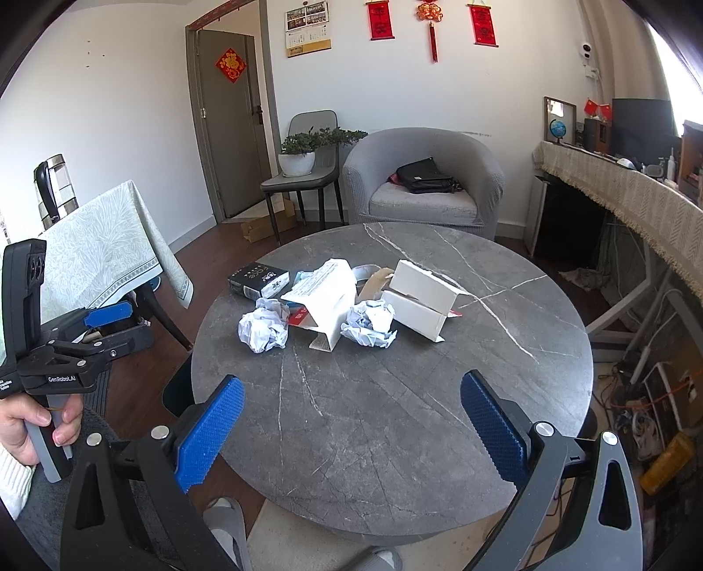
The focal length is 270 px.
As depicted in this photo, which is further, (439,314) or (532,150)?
(532,150)

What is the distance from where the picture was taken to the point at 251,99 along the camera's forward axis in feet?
6.964

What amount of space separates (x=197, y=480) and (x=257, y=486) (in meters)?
0.120

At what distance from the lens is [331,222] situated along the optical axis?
192.4cm

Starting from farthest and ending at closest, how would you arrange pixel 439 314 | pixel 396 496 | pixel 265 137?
pixel 265 137 > pixel 439 314 > pixel 396 496

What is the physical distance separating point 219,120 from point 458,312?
8.794 feet

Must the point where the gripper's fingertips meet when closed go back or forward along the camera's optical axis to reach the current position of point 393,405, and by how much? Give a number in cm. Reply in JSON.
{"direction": "forward", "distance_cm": 7.5}

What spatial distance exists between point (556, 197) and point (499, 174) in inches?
22.01

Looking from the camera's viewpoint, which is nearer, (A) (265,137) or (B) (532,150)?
(B) (532,150)

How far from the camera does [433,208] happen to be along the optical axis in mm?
1067

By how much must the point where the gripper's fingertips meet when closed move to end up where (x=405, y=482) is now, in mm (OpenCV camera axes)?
(36, 91, 21)

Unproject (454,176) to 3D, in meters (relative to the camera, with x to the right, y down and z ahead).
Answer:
(0.538, -0.618, 1.227)

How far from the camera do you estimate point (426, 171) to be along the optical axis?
129.4 cm

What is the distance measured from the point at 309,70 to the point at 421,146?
2.999 ft

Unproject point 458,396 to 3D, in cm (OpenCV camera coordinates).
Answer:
(9.0, 8.4, 20.2)

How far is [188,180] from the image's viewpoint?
1.862 m

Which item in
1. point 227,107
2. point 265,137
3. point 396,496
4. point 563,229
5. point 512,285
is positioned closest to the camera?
point 396,496

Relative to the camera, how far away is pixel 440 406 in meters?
0.198

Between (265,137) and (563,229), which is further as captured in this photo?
(265,137)

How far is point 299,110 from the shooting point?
1489mm

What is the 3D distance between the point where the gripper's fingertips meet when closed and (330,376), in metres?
0.112

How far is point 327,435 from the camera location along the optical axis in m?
0.187

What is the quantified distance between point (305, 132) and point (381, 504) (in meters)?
1.831

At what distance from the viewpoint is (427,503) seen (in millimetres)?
134

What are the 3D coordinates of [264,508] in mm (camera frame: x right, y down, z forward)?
(-219, 541, 503)

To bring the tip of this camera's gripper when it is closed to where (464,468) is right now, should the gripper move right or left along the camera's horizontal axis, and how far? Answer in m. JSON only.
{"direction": "right", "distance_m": 0.080}

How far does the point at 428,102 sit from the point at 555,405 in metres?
1.673
